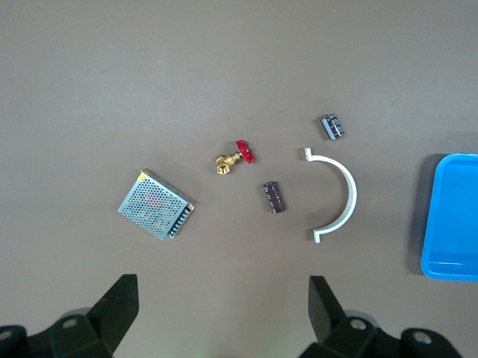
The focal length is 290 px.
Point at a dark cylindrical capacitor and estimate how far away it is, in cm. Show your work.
Position in the image: (271, 189)
Endpoints: (268, 182), (279, 212)
Size in pixels = √((279 - 268)² + (212 - 182)²) = 32 px
True size ≈ 6.7 cm
Depth = focal length × true size / size in pixels = 290 × 6.7 / 32 = 60.7 cm
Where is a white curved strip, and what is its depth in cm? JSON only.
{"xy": [346, 215], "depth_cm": 59.0}
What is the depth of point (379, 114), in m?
0.579
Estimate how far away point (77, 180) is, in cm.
62.0
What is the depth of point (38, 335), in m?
0.107
